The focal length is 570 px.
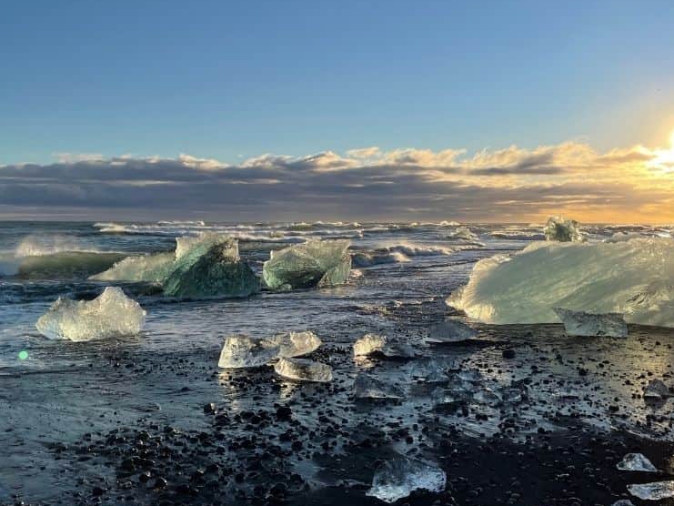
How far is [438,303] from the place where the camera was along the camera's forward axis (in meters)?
10.5

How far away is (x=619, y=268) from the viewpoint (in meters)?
8.32

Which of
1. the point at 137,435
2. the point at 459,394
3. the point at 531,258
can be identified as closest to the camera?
the point at 137,435

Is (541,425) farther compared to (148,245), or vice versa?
(148,245)

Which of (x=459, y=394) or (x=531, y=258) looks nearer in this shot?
(x=459, y=394)

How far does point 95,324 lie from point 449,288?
7695mm

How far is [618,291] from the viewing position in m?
8.19

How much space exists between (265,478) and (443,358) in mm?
2993

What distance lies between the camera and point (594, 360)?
595cm

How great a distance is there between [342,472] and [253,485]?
0.52 metres

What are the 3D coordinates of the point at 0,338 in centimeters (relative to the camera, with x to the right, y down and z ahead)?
(-438, 111, 762)

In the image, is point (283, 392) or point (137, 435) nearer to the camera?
point (137, 435)

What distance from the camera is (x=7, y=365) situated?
6062 mm

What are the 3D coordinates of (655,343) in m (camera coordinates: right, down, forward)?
(3.94, 1.12, 6.82)

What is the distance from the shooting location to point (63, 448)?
3.77 m

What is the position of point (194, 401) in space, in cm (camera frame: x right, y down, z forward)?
(-117, 123, 472)

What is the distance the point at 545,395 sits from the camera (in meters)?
4.72

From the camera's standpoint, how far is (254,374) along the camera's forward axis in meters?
5.60

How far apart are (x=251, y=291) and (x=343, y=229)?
43.3 m

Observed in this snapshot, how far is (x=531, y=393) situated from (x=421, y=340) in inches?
97.7

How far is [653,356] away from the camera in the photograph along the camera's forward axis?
6142mm

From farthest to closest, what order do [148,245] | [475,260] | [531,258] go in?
[148,245] → [475,260] → [531,258]

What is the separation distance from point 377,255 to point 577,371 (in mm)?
17952
